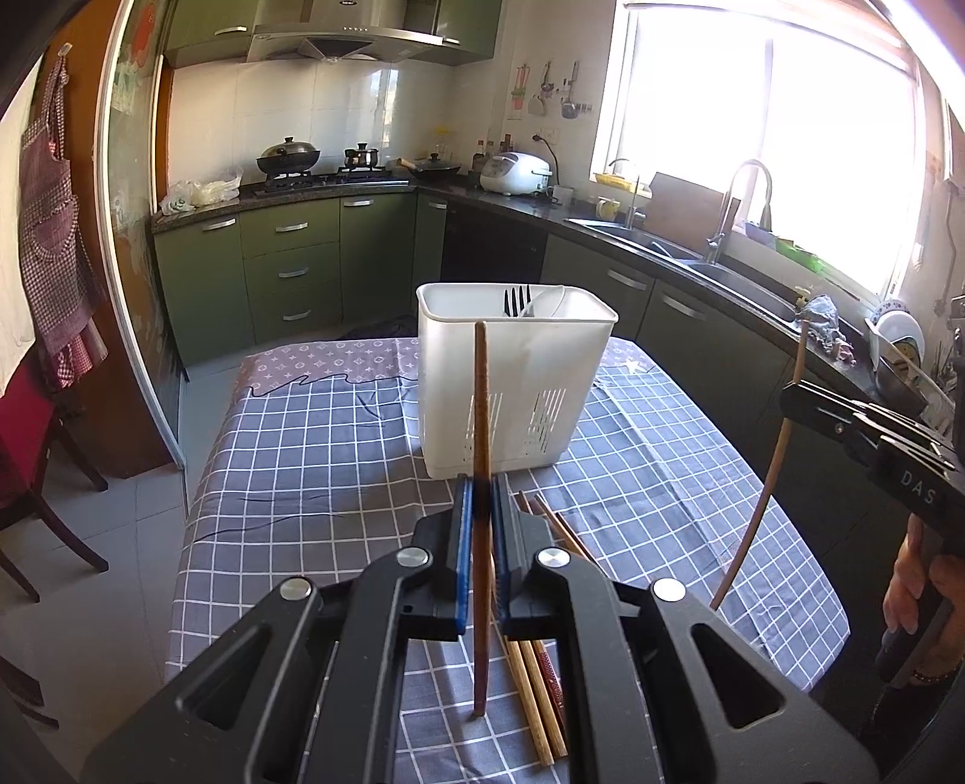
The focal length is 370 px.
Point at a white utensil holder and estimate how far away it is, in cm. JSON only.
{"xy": [519, 386], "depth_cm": 27.5}
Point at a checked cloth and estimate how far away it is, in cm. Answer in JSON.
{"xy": [314, 447], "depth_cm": 33.6}
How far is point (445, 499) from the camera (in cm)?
30.8
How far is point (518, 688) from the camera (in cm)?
18.4
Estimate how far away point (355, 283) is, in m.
1.747
